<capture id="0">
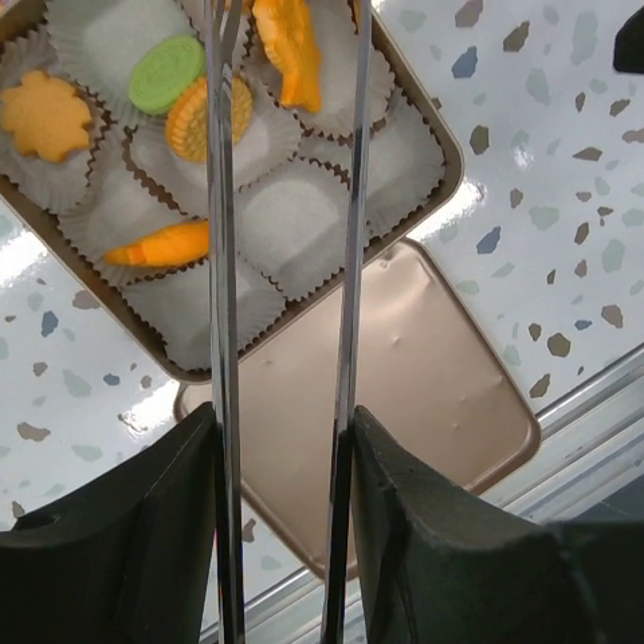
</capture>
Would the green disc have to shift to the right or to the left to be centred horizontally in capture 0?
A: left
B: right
B
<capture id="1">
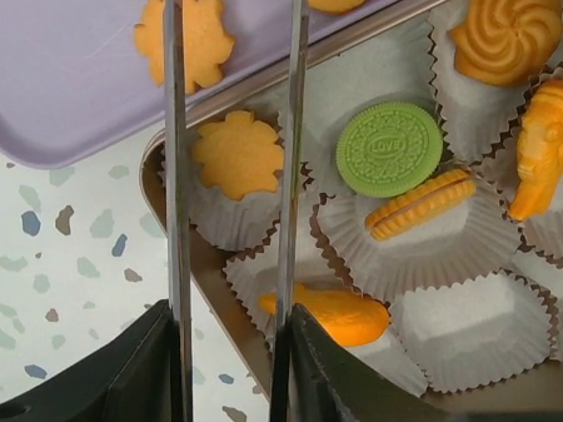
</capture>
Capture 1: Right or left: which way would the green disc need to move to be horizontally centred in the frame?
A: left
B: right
A
